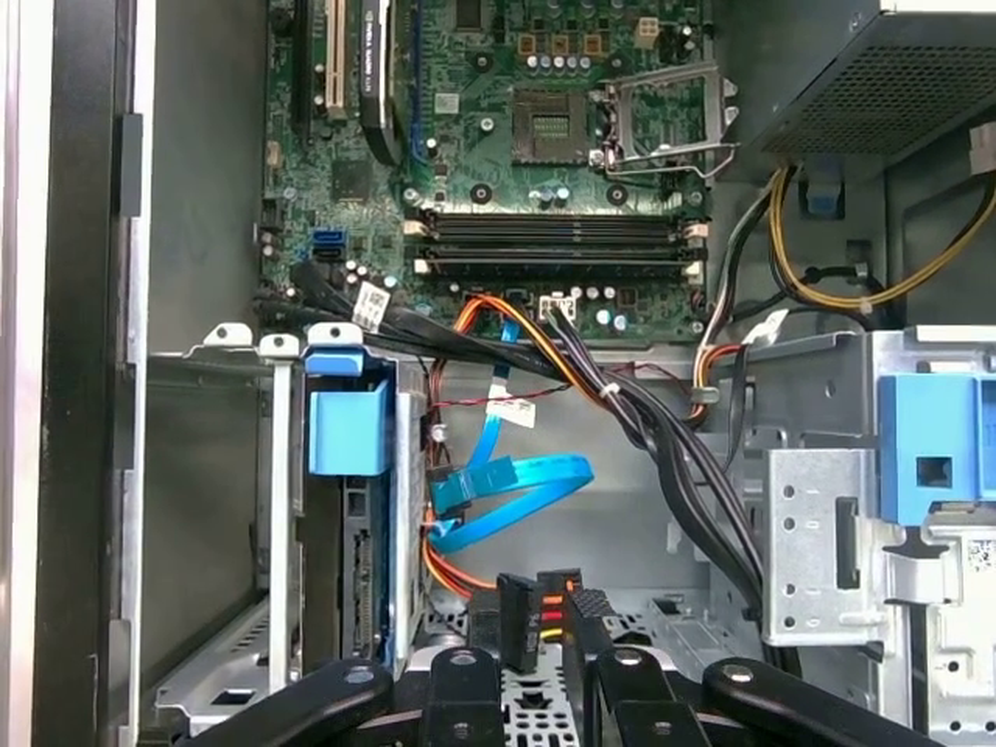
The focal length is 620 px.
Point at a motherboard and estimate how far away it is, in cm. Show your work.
Position in the image: (506, 148)
Opposite edges: (266, 156), (709, 175)
Size in pixels = √((709 − 266)² + (175 − 156)²) = 443 px
Actual size ≈ 23.9 cm
Depth = focal length × actual size / size in pixels = 620 × 23.9 / 443 = 33.4 cm
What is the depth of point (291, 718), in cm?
9.4
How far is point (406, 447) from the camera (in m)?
0.205
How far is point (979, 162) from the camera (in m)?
0.271
